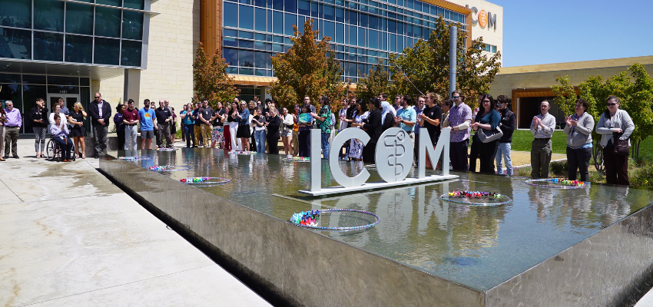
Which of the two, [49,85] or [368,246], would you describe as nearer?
[368,246]

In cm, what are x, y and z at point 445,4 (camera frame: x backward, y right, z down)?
(-4797, 1256, -1573)

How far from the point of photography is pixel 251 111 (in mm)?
14906

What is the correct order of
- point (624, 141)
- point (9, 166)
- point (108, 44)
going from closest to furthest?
point (624, 141) → point (9, 166) → point (108, 44)

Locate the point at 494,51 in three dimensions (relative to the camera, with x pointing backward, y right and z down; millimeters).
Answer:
(-58688, 21729, -13276)

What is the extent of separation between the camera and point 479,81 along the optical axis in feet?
53.2

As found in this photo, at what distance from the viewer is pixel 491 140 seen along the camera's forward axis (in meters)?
8.07

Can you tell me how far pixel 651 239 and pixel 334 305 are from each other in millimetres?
2991

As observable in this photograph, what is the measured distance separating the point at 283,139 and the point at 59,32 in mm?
16943

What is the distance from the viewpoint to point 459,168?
338 inches

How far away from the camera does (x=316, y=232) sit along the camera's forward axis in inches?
122

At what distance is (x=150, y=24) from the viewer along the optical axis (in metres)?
30.4

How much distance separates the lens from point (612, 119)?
7137 mm

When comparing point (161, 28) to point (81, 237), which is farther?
point (161, 28)

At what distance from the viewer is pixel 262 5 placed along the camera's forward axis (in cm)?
3378

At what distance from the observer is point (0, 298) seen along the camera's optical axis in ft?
11.9

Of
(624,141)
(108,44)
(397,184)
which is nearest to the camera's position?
(397,184)

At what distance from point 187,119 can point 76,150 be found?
164 inches

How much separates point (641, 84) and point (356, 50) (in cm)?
2983

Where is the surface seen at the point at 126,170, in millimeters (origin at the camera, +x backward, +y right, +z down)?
(-8680, -3831, 316)

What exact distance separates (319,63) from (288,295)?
1760 centimetres

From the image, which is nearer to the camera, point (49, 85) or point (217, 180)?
point (217, 180)

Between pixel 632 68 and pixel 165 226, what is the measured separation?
489 inches
